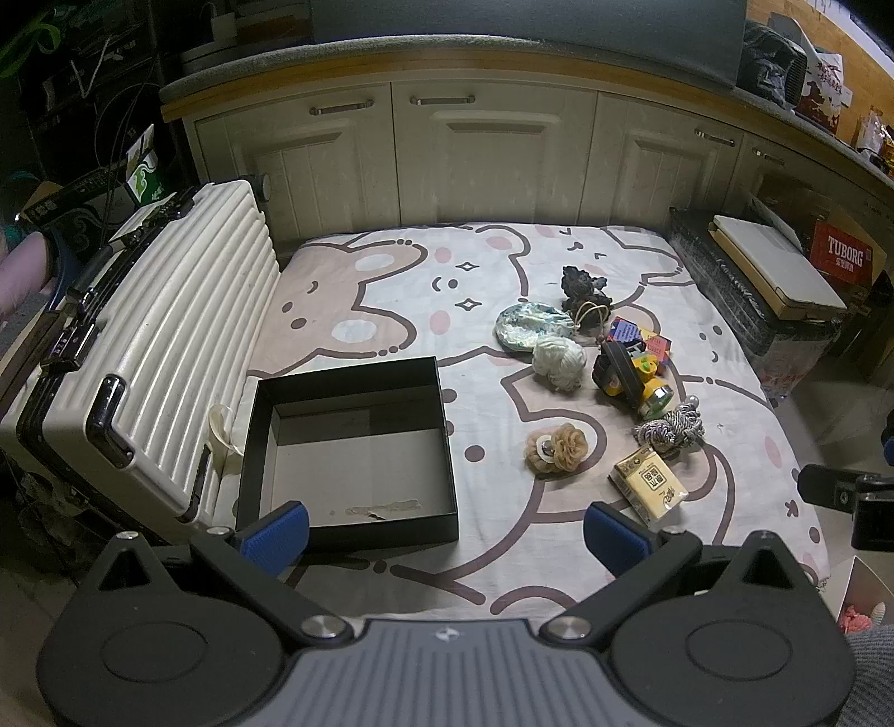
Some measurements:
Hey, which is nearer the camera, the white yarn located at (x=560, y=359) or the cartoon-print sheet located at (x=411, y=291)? the white yarn
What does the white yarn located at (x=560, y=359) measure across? 61 millimetres
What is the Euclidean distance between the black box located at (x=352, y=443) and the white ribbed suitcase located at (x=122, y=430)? 244 millimetres
